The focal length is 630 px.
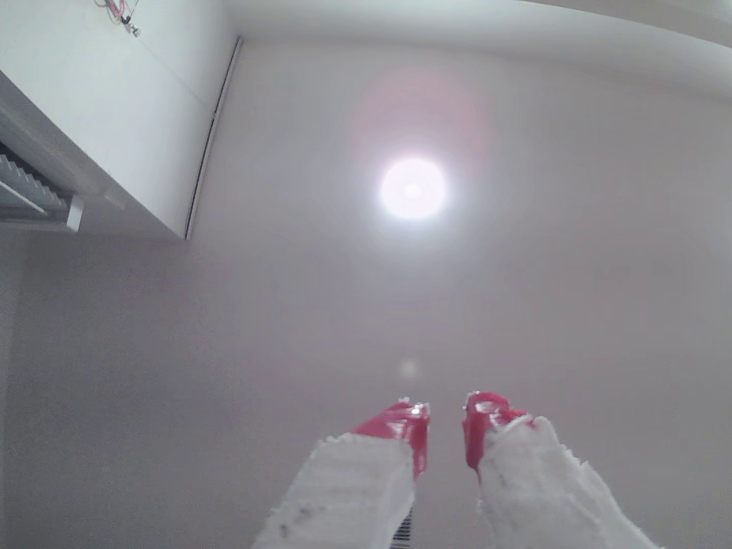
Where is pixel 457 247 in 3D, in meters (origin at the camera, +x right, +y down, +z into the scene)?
(0.185, -0.055, 1.265)

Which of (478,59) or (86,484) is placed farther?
(478,59)

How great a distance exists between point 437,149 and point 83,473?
1073mm

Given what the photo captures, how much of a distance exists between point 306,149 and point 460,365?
564 millimetres

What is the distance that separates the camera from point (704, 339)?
1187mm

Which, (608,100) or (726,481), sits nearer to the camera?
(726,481)

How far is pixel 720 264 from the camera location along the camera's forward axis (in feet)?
4.006

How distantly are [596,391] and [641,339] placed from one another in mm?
149

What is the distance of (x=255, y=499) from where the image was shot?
3.848 feet

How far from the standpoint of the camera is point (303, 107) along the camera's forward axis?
1.361 meters

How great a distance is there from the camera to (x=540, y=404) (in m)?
1.183

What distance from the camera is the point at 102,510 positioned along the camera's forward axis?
1.182 metres

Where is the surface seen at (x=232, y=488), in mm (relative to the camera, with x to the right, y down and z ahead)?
(-277, 432, 1180)

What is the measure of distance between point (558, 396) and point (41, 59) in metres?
1.101

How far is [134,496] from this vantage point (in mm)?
1186

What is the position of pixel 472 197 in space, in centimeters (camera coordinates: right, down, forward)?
(22.0, -16.1, 128.7)

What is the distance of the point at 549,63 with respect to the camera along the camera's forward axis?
4.408 ft

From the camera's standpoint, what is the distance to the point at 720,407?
3.773 feet

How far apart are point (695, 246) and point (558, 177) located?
0.353 m
